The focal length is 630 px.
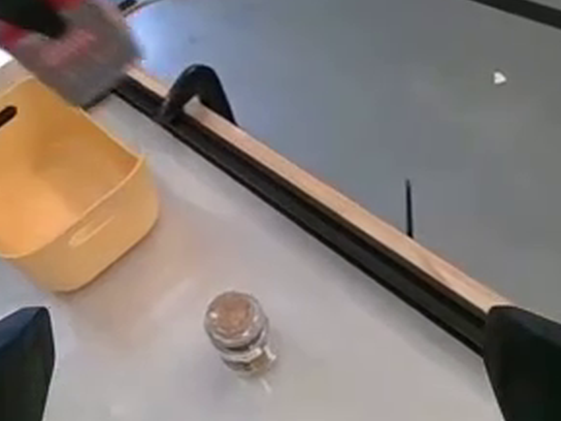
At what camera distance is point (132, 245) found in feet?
1.735

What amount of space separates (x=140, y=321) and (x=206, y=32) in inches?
74.65

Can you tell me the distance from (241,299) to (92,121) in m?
0.267

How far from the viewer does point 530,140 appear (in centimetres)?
164.5

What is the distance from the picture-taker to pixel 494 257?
4.794 feet

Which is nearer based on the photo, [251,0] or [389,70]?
[389,70]

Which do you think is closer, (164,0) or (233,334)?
(233,334)

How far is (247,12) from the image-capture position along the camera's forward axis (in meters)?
2.257

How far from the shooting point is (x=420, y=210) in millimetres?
1581

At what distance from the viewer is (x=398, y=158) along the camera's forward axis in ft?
5.563

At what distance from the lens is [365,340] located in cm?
44.7

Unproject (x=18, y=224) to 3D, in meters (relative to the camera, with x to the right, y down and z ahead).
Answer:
(-0.252, 0.013, 0.582)

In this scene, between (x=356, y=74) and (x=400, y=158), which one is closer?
(x=400, y=158)

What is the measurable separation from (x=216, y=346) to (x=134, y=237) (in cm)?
15.0

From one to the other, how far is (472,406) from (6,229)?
1.394ft

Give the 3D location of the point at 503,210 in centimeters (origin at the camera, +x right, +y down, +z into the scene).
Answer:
(51.6, 0.1, 153.4)

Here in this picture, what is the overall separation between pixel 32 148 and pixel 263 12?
1.746 metres

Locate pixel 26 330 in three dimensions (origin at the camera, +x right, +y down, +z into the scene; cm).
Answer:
(-3.8, 1.8, 9.1)

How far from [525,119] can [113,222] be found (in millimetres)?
1438

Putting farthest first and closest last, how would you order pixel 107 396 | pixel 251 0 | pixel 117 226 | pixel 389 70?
pixel 251 0
pixel 389 70
pixel 117 226
pixel 107 396

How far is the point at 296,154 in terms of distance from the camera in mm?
1779

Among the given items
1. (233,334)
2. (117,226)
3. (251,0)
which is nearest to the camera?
(233,334)

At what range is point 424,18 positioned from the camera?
80.00 inches
